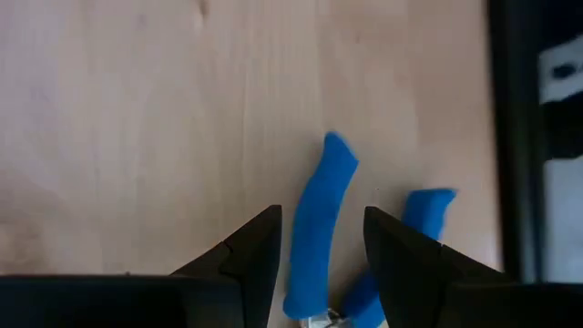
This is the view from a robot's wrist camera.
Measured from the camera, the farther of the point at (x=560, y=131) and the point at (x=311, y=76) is the point at (x=560, y=131).
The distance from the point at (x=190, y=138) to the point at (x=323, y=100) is six centimetres.
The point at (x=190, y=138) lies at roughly thirteen centimetres from the camera.
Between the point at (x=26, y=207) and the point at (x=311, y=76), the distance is thirteen centimetres.
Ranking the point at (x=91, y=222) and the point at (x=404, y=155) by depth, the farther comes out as the point at (x=404, y=155).
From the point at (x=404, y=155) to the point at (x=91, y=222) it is fourteen centimetres.
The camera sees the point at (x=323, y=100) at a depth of fourteen centimetres.
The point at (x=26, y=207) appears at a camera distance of eleven centimetres.
